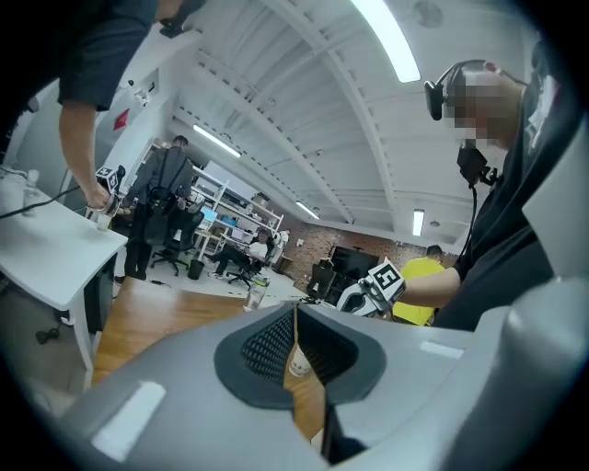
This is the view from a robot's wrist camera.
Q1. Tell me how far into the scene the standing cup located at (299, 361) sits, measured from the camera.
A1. Approximately 31.8 centimeters.

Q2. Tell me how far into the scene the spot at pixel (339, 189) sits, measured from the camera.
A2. Approximately 325.1 centimeters.

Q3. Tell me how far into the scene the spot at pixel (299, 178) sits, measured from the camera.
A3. Approximately 356.7 centimeters.

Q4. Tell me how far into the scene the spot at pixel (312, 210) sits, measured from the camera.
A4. Approximately 458.3 centimeters.

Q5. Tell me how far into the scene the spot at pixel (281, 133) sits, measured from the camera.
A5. Approximately 214.9 centimeters.

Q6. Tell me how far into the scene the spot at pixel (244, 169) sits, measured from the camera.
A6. Approximately 360.0 centimeters.

